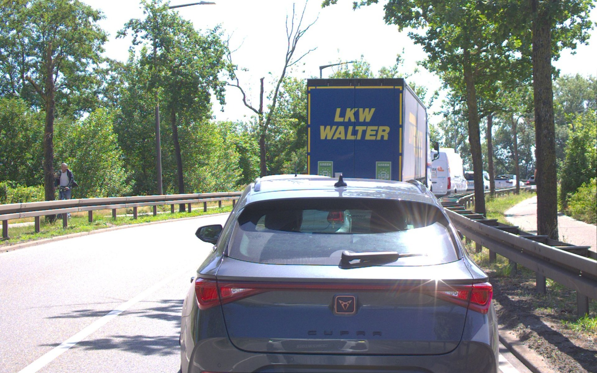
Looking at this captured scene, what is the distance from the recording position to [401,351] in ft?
15.8

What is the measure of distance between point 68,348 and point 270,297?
4452 millimetres

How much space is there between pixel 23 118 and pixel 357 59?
19.1 metres

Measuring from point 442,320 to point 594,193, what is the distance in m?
26.0

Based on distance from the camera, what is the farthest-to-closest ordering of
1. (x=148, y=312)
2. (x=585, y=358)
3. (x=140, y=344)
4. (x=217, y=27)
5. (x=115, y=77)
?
1. (x=115, y=77)
2. (x=217, y=27)
3. (x=148, y=312)
4. (x=140, y=344)
5. (x=585, y=358)

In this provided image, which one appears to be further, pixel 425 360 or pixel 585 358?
pixel 585 358

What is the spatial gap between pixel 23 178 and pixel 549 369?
47.3 m

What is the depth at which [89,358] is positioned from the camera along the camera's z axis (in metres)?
8.54

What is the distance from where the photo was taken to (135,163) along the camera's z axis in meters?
53.1

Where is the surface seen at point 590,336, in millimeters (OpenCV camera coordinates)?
(2515, 1303, 9101)

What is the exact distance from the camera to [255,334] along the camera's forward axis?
5.03m

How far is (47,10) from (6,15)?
4.40 metres

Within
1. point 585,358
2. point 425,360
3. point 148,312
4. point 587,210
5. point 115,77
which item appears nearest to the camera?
point 425,360

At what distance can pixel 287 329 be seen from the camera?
493 cm

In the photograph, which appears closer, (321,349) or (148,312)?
(321,349)

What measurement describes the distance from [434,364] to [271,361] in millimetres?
739

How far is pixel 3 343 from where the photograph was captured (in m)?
9.23

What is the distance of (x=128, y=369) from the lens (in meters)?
8.11

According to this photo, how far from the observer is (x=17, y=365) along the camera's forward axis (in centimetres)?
827

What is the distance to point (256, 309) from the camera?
16.2 ft

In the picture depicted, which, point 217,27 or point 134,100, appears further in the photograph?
point 134,100

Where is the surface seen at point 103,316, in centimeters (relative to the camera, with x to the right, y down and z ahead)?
(-198, 137, 1094)

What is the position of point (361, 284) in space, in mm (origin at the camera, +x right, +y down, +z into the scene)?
(295, 461, 4876)
